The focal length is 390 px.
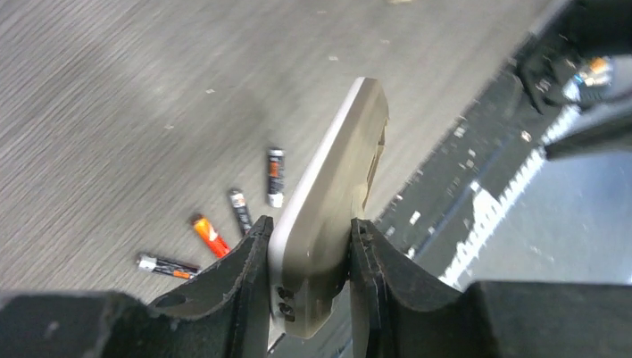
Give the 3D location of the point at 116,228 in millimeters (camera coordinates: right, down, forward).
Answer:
(-124, 31, 241)

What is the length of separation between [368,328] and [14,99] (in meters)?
0.227

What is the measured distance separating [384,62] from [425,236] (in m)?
0.167

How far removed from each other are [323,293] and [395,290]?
48mm

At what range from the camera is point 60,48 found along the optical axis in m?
0.210

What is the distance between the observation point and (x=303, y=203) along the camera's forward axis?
4.84 inches

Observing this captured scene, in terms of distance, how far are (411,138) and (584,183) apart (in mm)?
299

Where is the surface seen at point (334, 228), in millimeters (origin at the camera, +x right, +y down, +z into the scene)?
(6, 16, 124)

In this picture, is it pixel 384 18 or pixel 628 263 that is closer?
pixel 384 18

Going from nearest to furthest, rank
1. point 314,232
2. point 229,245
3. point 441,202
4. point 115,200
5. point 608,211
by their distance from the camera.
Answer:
point 314,232 < point 115,200 < point 229,245 < point 441,202 < point 608,211

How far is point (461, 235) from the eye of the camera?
15.26 inches

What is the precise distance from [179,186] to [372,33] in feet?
0.603

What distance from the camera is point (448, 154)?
36.0 centimetres

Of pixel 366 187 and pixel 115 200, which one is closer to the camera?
pixel 366 187

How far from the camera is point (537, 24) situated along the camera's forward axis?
387 mm

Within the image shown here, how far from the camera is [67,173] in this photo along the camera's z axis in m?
0.224

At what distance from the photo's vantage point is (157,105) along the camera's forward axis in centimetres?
23.8

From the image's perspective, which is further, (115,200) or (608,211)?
(608,211)

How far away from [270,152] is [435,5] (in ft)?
0.625

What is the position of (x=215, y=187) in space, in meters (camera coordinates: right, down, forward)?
(-0.069, 0.005, 0.265)

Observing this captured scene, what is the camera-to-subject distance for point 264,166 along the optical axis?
0.279 meters

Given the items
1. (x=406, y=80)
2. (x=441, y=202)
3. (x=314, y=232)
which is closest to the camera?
(x=314, y=232)

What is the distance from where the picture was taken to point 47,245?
226 mm
